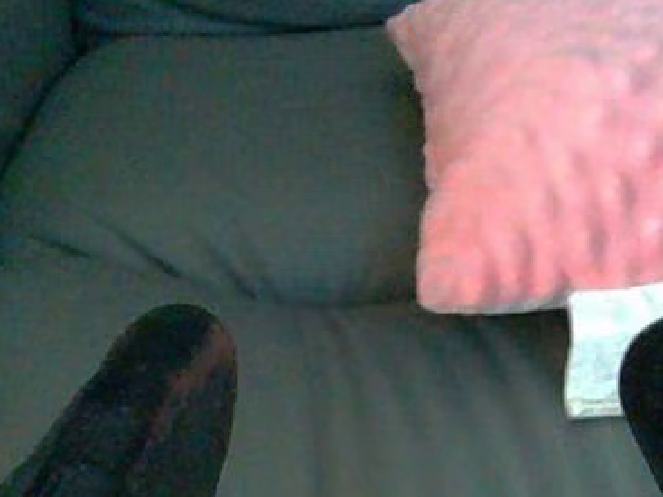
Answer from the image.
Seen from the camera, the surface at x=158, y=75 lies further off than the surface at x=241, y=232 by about 13 cm.
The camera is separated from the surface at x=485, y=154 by 27 cm.
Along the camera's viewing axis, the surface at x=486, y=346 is 28 cm out.
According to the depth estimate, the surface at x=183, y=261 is 35 cm from the camera.
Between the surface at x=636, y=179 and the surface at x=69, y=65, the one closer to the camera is the surface at x=636, y=179.
